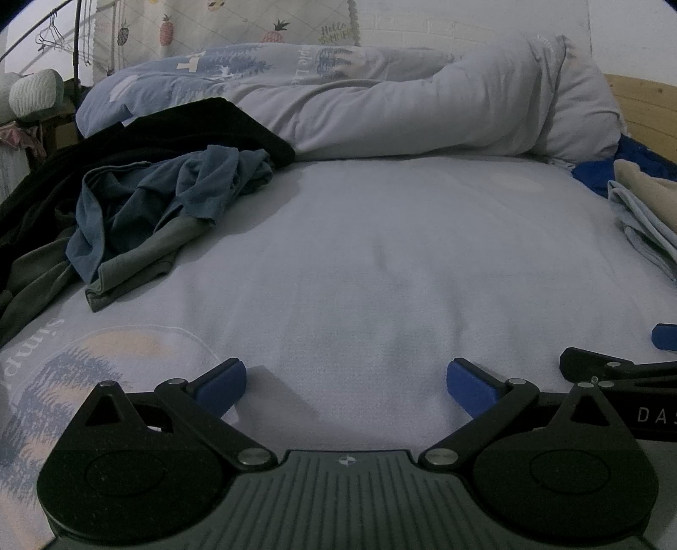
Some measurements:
Looking at the spot at (x=273, y=262) and the spot at (x=612, y=354), the one further back is the spot at (x=273, y=262).
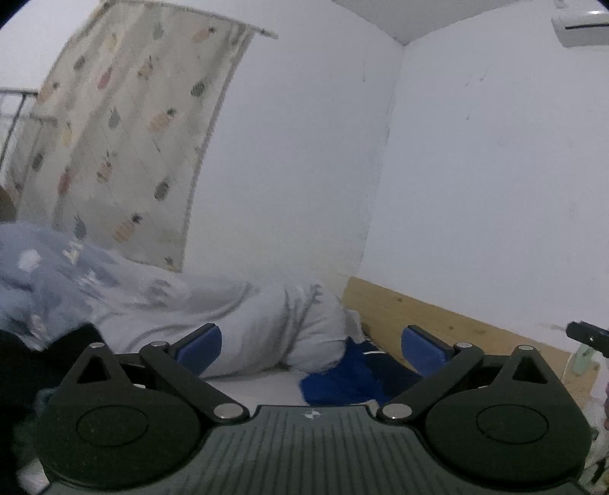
Looking at the spot at (x=388, y=422) and the spot at (x=268, y=51), the one further back is the spot at (x=268, y=51).
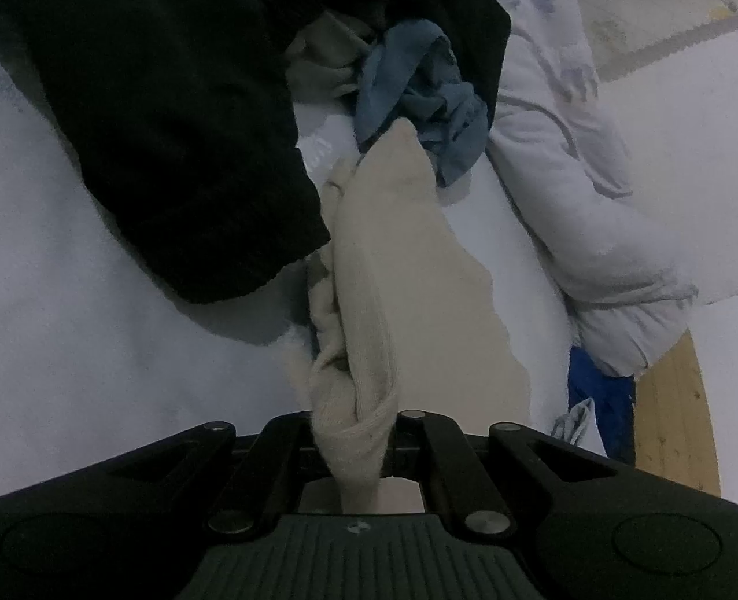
Looking at the spot at (x=240, y=227) and the spot at (x=682, y=387), the one further back is the spot at (x=682, y=387).
